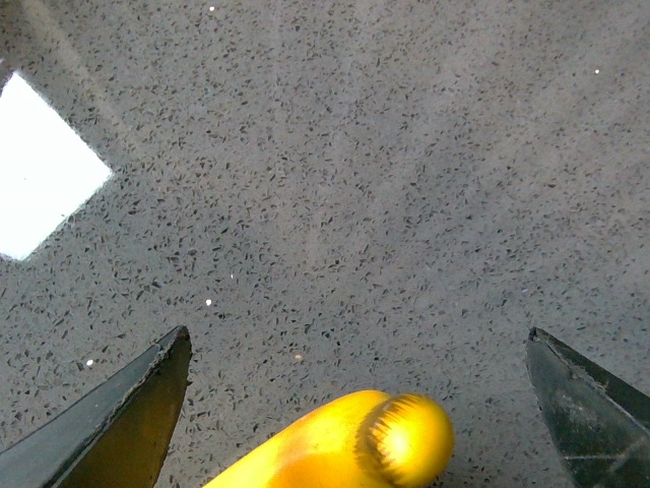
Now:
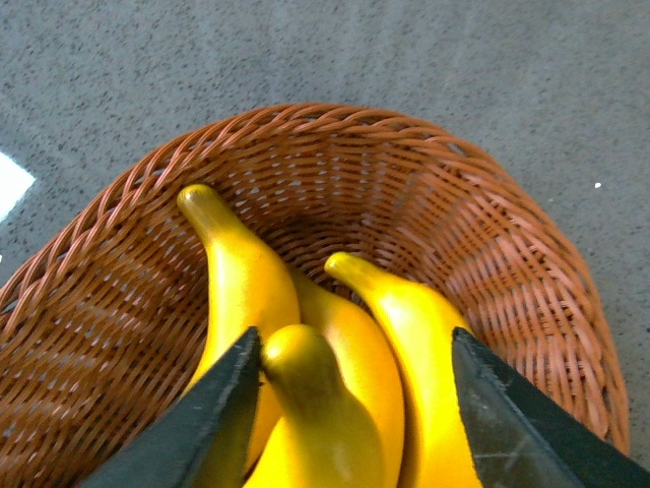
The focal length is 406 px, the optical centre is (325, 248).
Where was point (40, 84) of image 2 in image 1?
[283, 227]
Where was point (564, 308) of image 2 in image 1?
out of view
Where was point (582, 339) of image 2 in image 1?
out of view
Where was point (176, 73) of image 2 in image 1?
[460, 229]
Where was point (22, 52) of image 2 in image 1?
[263, 177]
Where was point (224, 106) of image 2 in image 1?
[528, 288]
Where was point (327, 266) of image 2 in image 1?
out of view
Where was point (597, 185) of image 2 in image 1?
out of view
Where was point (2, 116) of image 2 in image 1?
[235, 271]
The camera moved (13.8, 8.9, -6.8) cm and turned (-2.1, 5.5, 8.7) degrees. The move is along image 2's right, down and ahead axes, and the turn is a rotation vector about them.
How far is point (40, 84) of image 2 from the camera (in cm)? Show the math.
Match in image 1: (283, 227)
Lens distortion: small
With the camera's turn undone = (283, 227) rotated by (2.1, -5.5, -8.7) degrees = (239, 221)
Shift in x = 239 - 40 = 199 px
Pixels from centre = 239 - 325 = -86 px
Depth = (focal length * move right - pixels from centre * move ahead) / shift = (406 * 13.8 - (-86) * (-6.8)) / 199 = (5602.8 - 584.8) / 199 = 5018 / 199 = 25.2 cm
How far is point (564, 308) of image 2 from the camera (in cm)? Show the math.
Match in image 1: out of view, so can't triangulate
Depth ~ 17.9 cm
